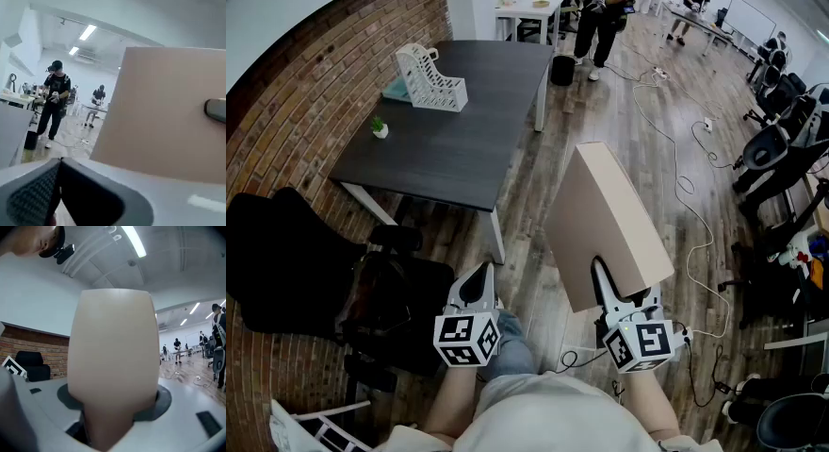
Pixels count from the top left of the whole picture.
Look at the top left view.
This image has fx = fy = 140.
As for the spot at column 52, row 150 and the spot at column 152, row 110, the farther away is the spot at column 52, row 150.
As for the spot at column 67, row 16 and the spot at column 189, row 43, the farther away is the spot at column 189, row 43.
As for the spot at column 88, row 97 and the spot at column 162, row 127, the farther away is the spot at column 88, row 97.
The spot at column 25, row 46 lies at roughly 2.45 m from the camera.
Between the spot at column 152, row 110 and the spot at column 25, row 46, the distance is 3.20 m.
